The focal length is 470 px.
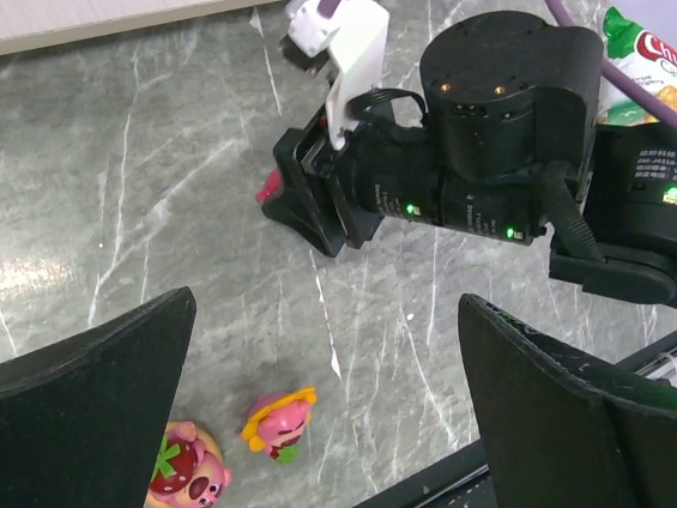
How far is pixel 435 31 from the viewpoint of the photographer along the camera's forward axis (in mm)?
507

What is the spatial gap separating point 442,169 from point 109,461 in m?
0.21

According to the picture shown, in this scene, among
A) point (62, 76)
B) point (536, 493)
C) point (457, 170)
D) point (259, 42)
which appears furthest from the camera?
point (259, 42)

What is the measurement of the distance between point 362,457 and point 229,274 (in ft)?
0.62

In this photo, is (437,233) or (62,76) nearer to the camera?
(62,76)

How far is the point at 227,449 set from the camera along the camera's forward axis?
342 mm

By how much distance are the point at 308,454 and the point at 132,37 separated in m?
0.35

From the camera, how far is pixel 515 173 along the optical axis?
0.696 feet

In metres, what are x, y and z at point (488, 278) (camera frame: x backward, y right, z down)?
(-0.491, 0.157, 0.026)

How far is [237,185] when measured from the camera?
1.227ft

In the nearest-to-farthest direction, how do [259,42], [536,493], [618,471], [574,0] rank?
[618,471] → [536,493] → [259,42] → [574,0]

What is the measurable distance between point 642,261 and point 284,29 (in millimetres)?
347

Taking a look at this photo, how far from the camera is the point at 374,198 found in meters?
0.28

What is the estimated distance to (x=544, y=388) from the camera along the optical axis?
3.29 inches

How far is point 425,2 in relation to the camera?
506 mm

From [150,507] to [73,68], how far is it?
0.31 meters

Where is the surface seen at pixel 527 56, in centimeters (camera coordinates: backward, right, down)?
(-18.2, 7.5, -7.8)

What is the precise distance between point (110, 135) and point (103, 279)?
0.339ft

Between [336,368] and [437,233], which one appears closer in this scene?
[336,368]

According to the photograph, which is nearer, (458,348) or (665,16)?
(458,348)

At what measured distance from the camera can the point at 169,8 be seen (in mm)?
300

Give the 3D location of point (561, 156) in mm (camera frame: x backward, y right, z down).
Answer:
(-199, 96, -42)

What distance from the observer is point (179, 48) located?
14.42 inches
